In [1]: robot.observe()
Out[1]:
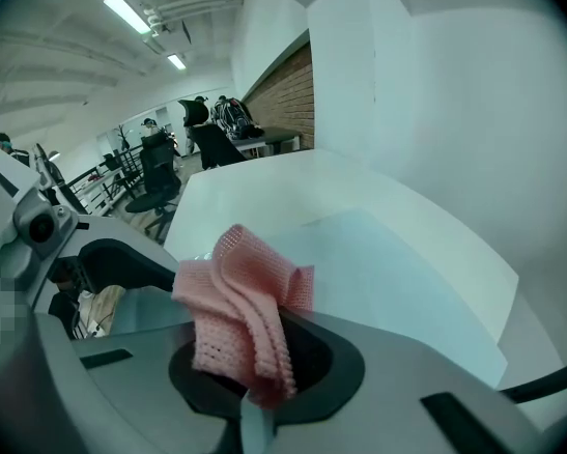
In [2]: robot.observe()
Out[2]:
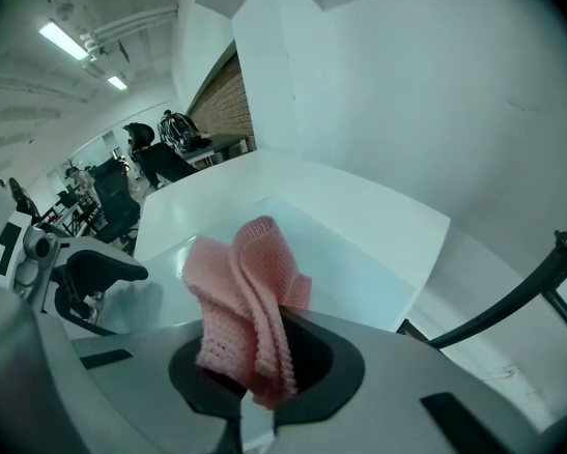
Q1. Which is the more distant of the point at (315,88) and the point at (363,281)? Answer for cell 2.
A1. point at (315,88)

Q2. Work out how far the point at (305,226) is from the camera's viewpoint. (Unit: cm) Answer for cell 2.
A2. 28.7

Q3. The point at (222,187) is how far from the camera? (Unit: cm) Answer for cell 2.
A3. 47.0

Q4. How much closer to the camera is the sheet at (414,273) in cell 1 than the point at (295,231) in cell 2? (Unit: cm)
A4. 9.6

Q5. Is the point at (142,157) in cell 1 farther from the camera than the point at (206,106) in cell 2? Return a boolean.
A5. false

